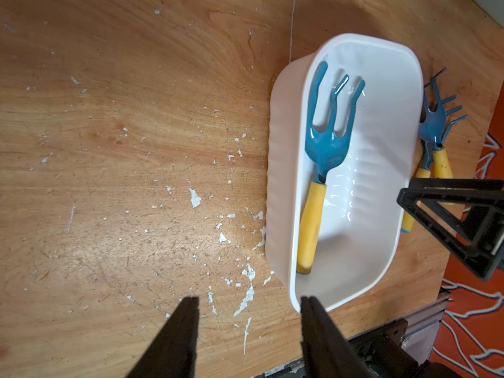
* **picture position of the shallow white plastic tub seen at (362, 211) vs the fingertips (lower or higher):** Higher.
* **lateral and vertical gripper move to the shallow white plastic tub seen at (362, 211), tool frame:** 152 millimeters right and 96 millimeters down.
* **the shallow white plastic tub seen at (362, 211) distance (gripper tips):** 265 millimeters.
